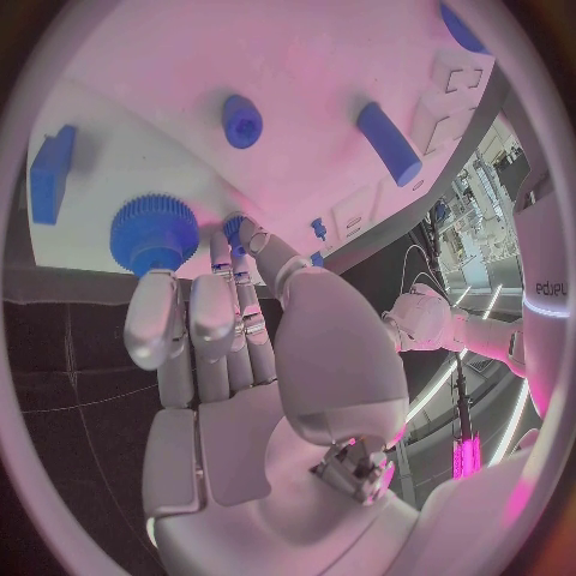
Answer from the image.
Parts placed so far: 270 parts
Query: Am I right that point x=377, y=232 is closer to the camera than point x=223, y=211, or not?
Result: No
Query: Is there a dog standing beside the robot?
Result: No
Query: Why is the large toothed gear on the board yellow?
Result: It isn't yellow; it's blue.
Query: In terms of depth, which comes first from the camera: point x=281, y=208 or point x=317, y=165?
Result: point x=317, y=165
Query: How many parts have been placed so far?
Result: 270 parts
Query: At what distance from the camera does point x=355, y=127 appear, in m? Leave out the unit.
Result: 0.069
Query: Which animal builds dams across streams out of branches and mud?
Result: Beavers build dams out of branches and mud.
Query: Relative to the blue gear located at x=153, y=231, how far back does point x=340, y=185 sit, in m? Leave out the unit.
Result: 0.066
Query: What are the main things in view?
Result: A robot hand, a pale board, blue parts
